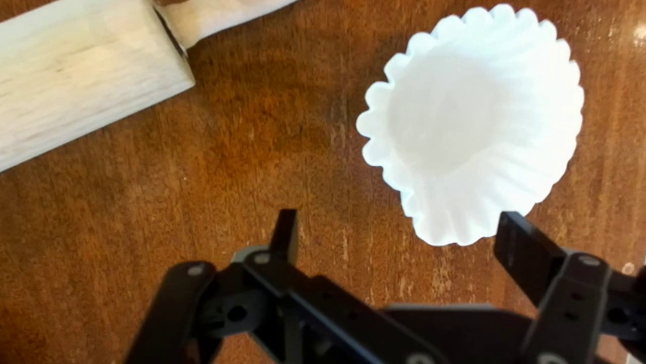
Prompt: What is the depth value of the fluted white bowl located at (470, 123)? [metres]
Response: Its depth is about 0.263 metres.

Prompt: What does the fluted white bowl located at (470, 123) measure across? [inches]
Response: 5.3 inches

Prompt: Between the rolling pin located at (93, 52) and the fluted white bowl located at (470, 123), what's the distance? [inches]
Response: Roughly 9.0 inches.

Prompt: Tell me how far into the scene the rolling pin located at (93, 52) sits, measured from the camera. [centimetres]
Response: It's roughly 15.8 centimetres from the lens.

